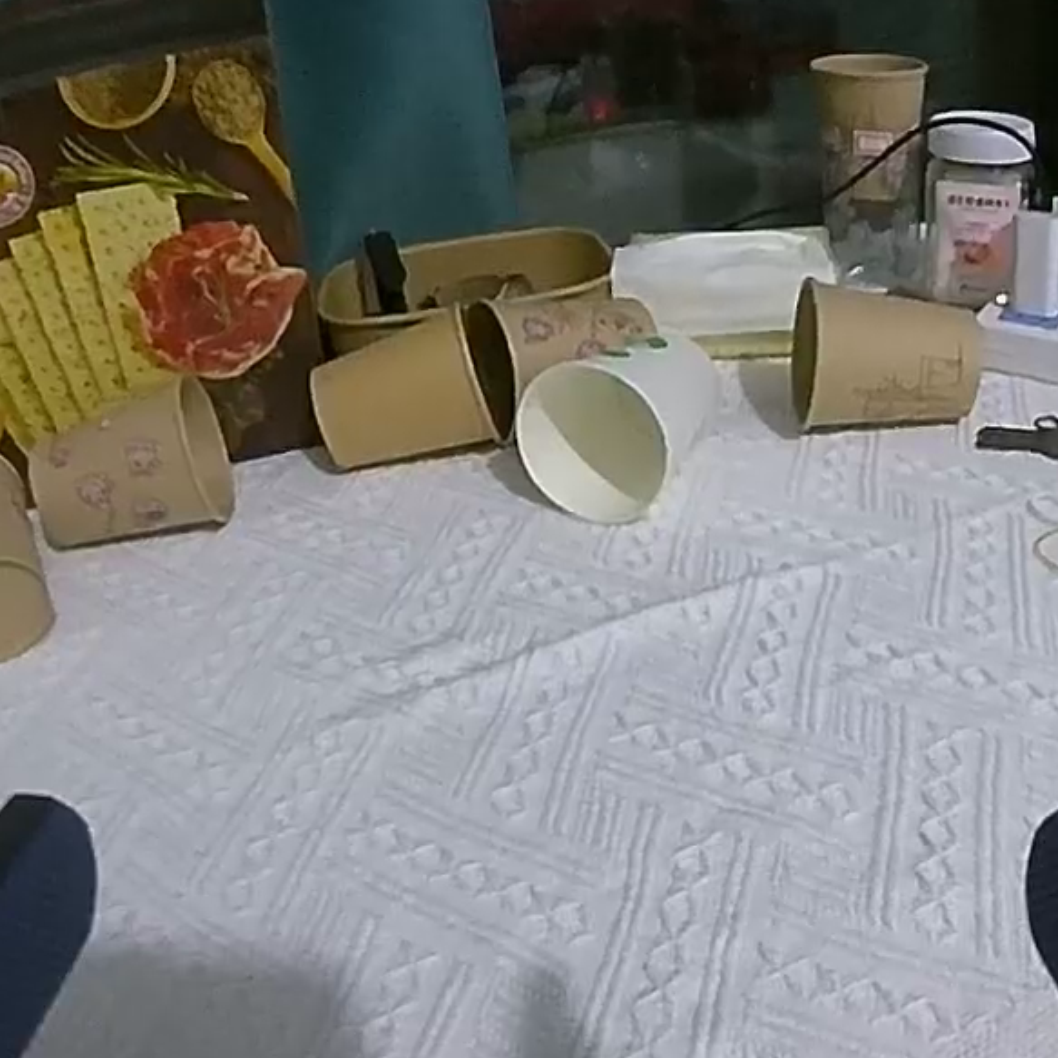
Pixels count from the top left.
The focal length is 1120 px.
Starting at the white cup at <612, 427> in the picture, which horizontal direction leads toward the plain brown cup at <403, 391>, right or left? left
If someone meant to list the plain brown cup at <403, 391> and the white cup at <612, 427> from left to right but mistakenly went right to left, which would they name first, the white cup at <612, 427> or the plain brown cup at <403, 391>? the white cup
